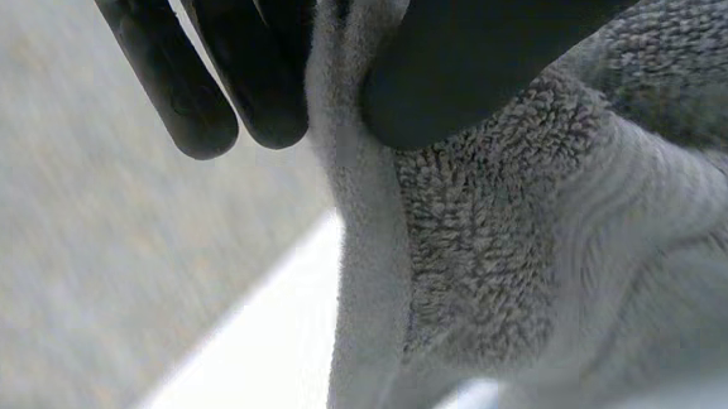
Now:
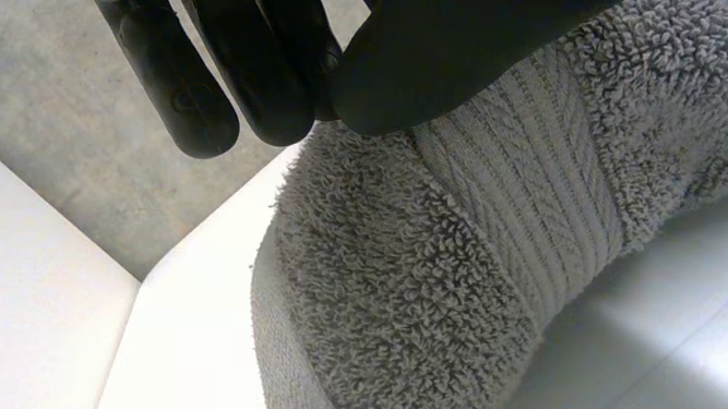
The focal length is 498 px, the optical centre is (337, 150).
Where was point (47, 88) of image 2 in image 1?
out of view
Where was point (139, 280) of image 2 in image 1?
out of view
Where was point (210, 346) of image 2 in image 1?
out of view
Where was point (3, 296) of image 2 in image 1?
out of view
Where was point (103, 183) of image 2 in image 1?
[30, 376]
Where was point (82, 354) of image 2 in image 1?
out of view
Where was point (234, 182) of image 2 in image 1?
[177, 357]
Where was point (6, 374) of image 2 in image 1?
out of view
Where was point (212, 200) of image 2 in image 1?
[154, 379]
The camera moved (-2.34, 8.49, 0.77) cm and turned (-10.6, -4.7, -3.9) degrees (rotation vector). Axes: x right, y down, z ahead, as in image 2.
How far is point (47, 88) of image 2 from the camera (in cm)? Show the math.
Same point in image 1: out of view, so can't triangulate
Depth: about 58.8 cm
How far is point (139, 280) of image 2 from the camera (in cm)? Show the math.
Same point in image 1: out of view, so can't triangulate
Depth: about 66.4 cm
